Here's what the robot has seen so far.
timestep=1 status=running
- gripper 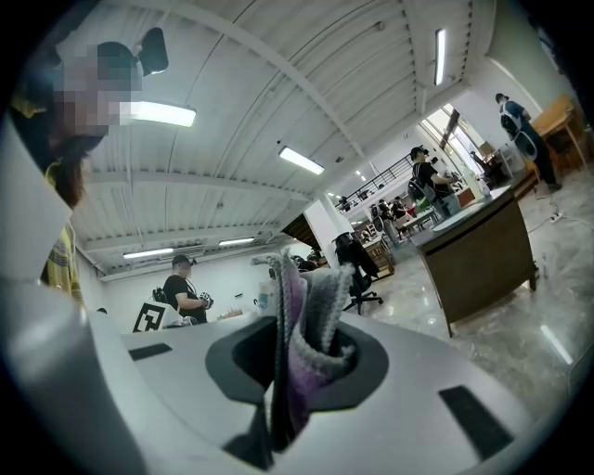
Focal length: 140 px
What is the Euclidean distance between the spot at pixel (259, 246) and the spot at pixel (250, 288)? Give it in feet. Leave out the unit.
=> 5.3
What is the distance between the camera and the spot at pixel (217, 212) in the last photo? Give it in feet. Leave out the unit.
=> 9.5
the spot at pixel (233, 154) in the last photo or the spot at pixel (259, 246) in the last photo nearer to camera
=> spot at pixel (233, 154) in the last photo
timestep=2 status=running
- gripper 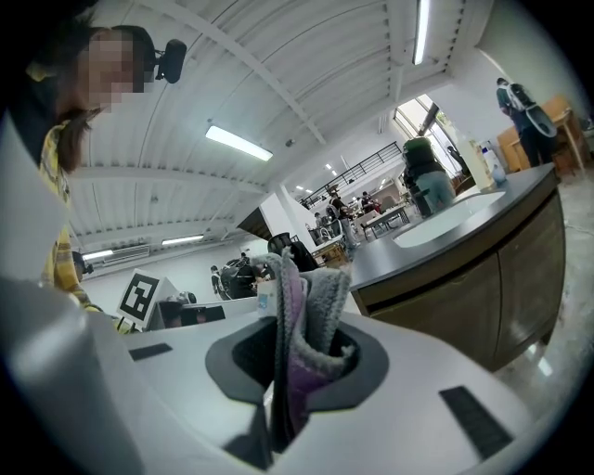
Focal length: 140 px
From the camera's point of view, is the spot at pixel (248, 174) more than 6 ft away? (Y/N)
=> Y.
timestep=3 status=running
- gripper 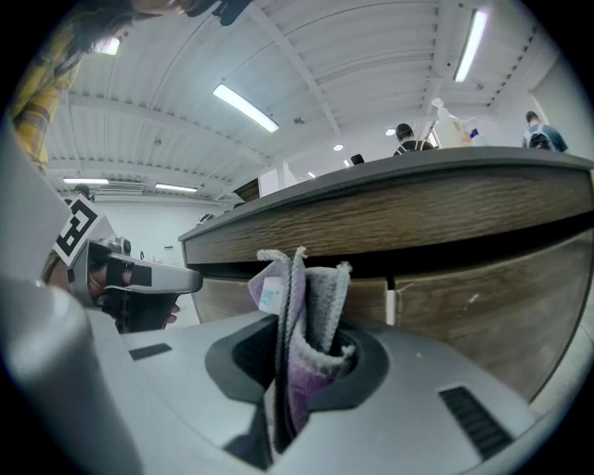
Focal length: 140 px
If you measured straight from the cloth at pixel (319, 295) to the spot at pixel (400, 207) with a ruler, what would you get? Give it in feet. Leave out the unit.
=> 0.3
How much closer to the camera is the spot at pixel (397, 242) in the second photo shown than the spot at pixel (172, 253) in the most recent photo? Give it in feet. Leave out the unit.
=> 10.2
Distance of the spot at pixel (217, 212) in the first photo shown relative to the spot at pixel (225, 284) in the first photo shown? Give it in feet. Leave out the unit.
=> 8.5
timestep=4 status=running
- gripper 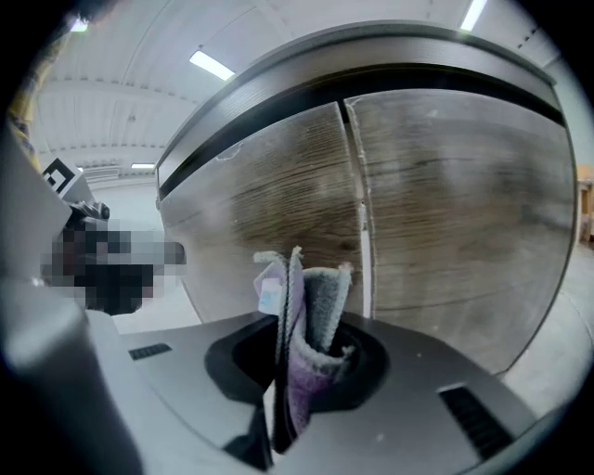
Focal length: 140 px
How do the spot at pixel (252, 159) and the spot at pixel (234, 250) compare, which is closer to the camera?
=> spot at pixel (252, 159)
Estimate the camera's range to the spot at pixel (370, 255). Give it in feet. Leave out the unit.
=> 0.4
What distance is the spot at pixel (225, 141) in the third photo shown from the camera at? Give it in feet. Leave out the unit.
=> 7.4
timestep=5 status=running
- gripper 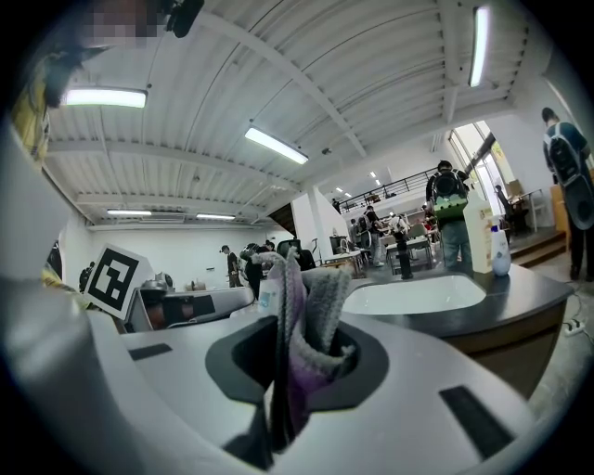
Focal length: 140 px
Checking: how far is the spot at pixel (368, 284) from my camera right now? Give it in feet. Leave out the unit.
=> 1.9
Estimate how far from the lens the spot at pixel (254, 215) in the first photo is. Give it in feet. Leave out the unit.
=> 12.6
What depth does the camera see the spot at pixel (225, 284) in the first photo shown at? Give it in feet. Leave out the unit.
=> 13.9
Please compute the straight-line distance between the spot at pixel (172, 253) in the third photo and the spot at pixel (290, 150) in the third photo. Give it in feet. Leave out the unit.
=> 15.3
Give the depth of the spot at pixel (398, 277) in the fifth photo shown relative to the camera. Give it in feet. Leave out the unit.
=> 1.8
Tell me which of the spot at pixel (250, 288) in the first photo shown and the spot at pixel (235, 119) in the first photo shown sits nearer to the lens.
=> spot at pixel (235, 119) in the first photo shown
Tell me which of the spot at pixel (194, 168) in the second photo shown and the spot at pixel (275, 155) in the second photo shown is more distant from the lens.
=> spot at pixel (275, 155) in the second photo shown
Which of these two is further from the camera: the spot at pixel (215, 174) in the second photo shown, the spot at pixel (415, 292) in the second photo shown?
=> spot at pixel (215, 174) in the second photo shown
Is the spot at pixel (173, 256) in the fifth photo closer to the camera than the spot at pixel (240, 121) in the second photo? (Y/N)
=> N.
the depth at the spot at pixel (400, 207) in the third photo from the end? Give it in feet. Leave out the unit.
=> 0.3
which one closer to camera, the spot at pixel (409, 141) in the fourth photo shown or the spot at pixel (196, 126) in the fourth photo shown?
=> spot at pixel (409, 141) in the fourth photo shown
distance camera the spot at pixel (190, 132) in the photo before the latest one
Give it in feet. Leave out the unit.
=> 0.5
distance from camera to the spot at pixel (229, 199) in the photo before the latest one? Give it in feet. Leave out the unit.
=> 0.5
